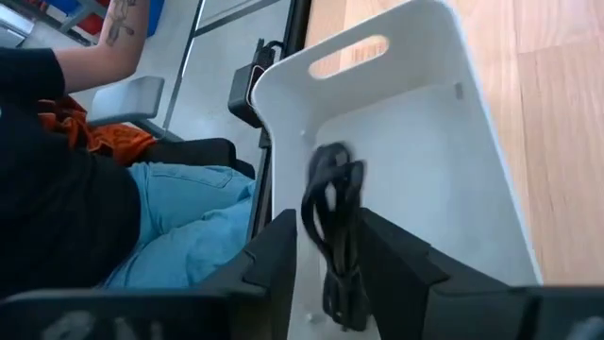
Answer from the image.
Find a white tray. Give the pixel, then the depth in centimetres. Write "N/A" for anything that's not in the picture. (444, 142), 21.5 cm
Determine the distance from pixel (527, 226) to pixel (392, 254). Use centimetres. 15.9
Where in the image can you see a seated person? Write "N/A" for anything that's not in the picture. (85, 189)
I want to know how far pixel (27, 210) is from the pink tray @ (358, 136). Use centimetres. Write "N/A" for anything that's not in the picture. N/A
